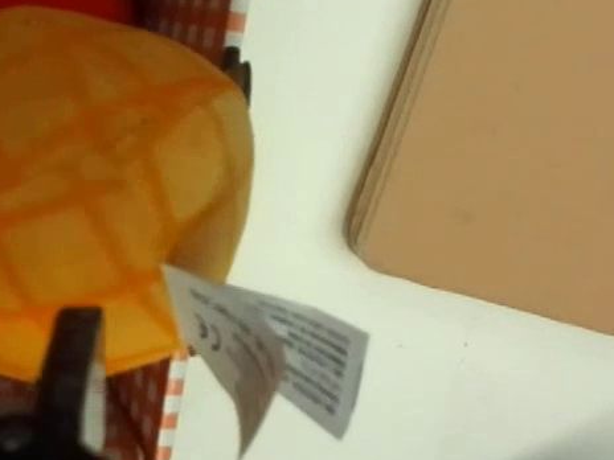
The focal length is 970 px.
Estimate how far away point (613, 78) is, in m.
0.381
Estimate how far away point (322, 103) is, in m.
0.376
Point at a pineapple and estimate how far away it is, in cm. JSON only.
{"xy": [57, 187], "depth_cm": 17.9}
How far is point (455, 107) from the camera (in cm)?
37.3
